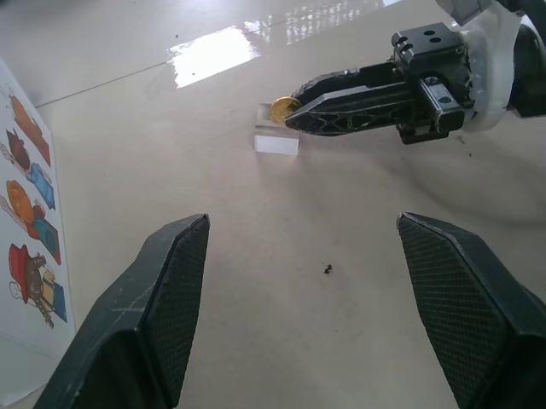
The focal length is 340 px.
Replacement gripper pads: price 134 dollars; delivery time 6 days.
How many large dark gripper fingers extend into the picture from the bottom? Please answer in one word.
Two
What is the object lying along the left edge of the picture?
A sheet with cartoon illustrations
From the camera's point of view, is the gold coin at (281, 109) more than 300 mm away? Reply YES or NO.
NO.
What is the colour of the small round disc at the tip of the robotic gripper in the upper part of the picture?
The small round disc is gold.
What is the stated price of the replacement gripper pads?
The stated price of the replacement gripper pads is 134 dollars.
